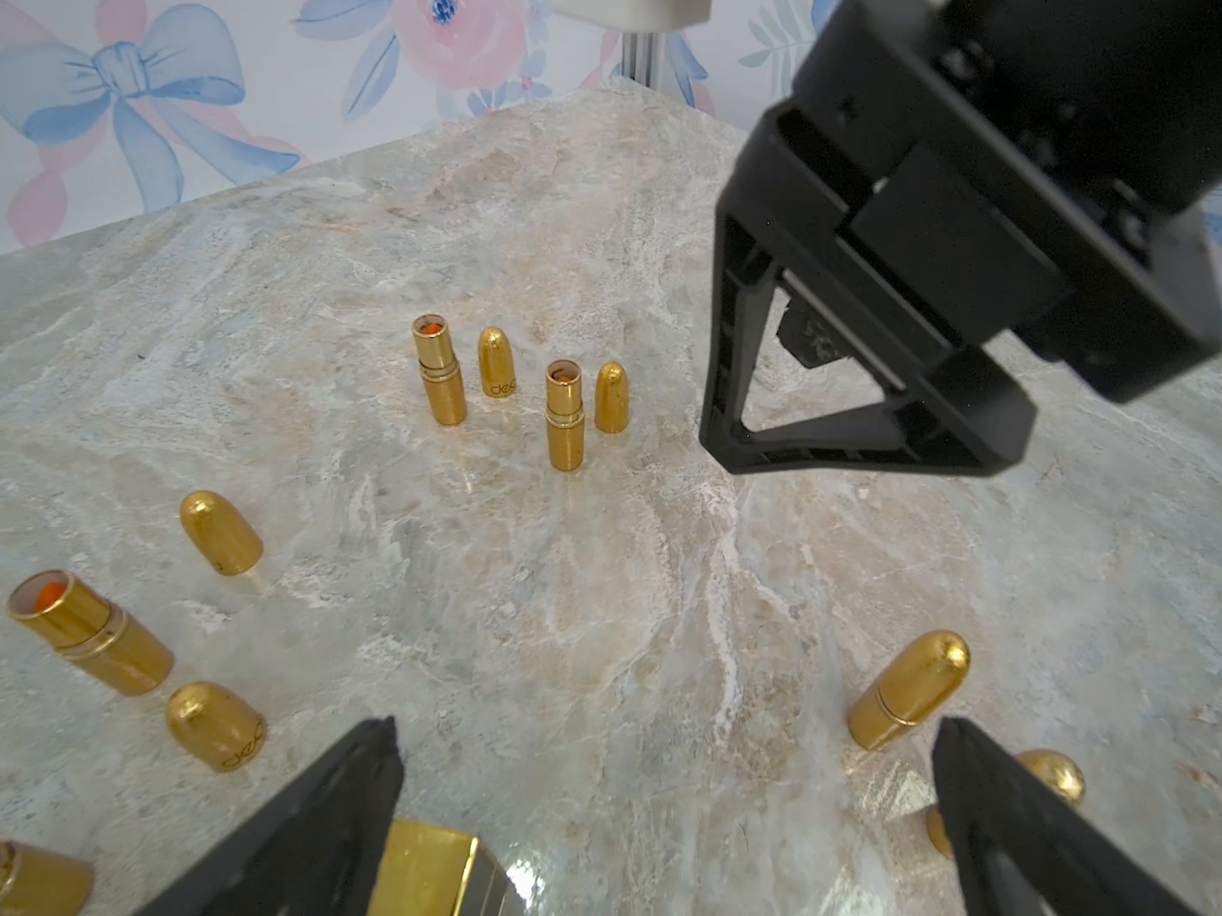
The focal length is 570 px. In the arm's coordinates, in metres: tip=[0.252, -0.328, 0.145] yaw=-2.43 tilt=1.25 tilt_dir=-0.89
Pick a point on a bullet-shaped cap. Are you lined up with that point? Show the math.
Bullet-shaped cap: pixel (216, 724)
Spot straight below the gripper: (633, 880)
Gap right in the picture ≈ -0.141 m
Gap up in the picture ≈ 0.034 m
Picture right, in the arm's axes = (cos(yaw), sin(yaw)) = (cos(-2.43), sin(-2.43)) = (-0.757, -0.653)
Picture up, in the arm's axes = (-sin(yaw), cos(yaw)) = (0.653, -0.757)
Move = gap right · picture right + gap up · picture up = -0.141 · (-0.757, -0.653) + 0.034 · (0.653, -0.757) = (0.129, 0.066) m
Target = tip + move = (0.252, -0.328) + (0.129, 0.066) = (0.381, -0.262) m
Length of the move = √(0.129² + 0.066²) = 0.145 m
Lined up (within 0.02 m)? 0.145 ≥ 0.02, so no
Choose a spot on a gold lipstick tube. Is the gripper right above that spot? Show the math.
Gold lipstick tube: pixel (92, 633)
Spot straight below the gripper: (633, 880)
Gap right in the picture ≈ -0.185 m
Gap up in the picture ≈ 0.055 m
Picture right, in the arm's axes = (cos(yaw), sin(yaw)) = (cos(-2.43), sin(-2.43)) = (-0.757, -0.653)
Picture up, in the arm's axes = (-sin(yaw), cos(yaw)) = (0.653, -0.757)
Move = gap right · picture right + gap up · picture up = -0.185 · (-0.757, -0.653) + 0.055 · (0.653, -0.757) = (0.176, 0.079) m
Target = tip + move = (0.252, -0.328) + (0.176, 0.079) = (0.428, -0.249) m
Length of the move = √(0.176² + 0.079²) = 0.193 m
Lined up (within 0.02 m)? 0.193 ≥ 0.02, so no
